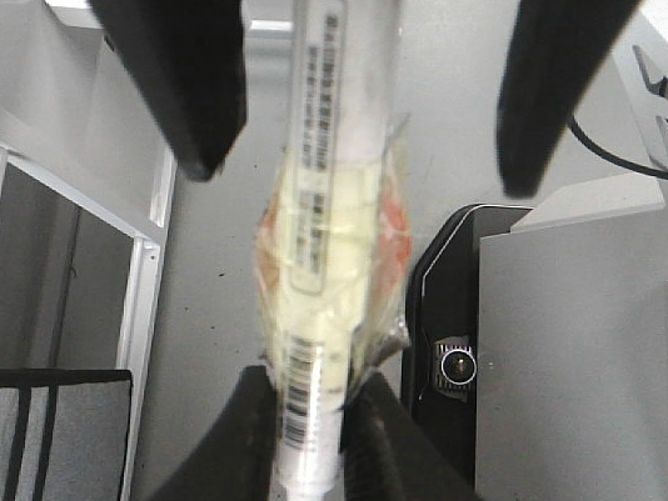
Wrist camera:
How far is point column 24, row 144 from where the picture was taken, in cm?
38.9 cm.

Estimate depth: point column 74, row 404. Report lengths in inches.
18.9 in.

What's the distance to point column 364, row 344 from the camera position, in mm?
105 mm.

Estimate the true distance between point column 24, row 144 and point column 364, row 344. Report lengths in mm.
358 mm.

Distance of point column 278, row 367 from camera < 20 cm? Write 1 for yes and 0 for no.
1

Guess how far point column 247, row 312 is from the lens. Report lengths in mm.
1047 mm.

